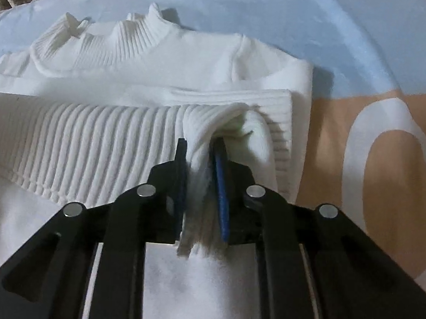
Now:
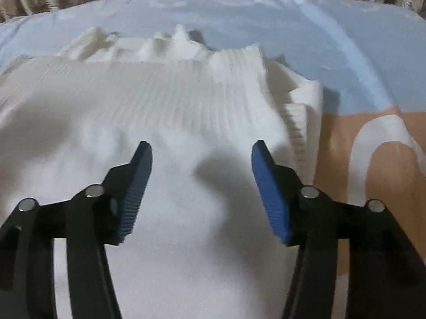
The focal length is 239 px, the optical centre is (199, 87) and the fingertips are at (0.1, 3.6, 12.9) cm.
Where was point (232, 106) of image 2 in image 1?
[202, 95]
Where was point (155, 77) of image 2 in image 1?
[124, 65]
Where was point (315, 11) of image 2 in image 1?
out of view
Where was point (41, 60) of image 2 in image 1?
[17, 55]
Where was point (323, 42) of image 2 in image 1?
[313, 15]
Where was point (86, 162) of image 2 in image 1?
[60, 161]
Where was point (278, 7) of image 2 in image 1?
out of view
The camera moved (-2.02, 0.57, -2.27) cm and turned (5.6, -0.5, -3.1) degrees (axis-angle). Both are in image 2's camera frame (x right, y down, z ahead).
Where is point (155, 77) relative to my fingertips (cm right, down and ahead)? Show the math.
In image 1: (124, 65)
Lens distortion: too large to triangulate
Estimated depth ≈ 22.7 cm
Right of the camera = (x − centre x) × depth ÷ focal length = (155 − 199) × 22.7 ÷ 239 = -4.2 cm
Down from the camera = (y − centre y) × depth ÷ focal length = (77 − 87) × 22.7 ÷ 239 = -0.9 cm
Offset = (right, down, depth) − fingertips = (-4.2, -0.9, 22.7) − (0.1, 3.6, 12.9) = (-4.3, -4.5, 9.8) cm
Between the fingers? no
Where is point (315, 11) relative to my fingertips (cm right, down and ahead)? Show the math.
In image 1: out of view, so can't triangulate
Estimated depth ≈ 28.1 cm
Right of the camera ≈ 15.5 cm
Down from the camera ≈ -10.2 cm
Offset = (right, down, depth) − fingertips = (15.5, -10.2, 28.1) − (0.1, 3.6, 12.9) = (15.4, -13.8, 15.2) cm
Between the fingers? no
